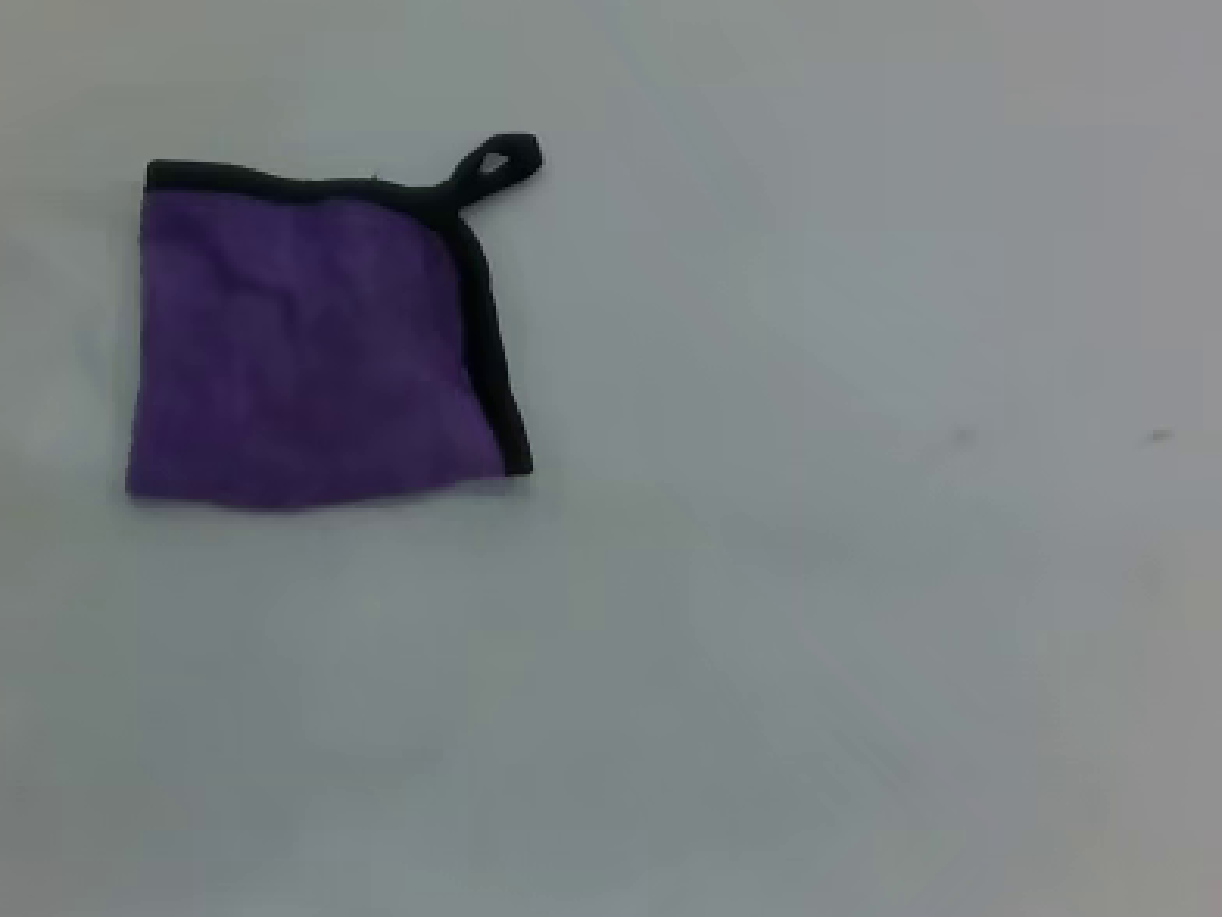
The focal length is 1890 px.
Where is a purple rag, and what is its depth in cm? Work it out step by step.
Pixel: (325, 363)
Endpoints: (144, 321), (494, 321)
Apparent size = 494 - 144 = 350 px
Real size ≈ 10.5 cm
Distance = focal length × real size / apparent size = 1890 × 10.5 / 350 = 56.7 cm
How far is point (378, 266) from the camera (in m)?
0.58
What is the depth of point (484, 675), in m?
0.53
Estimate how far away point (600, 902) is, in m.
0.49
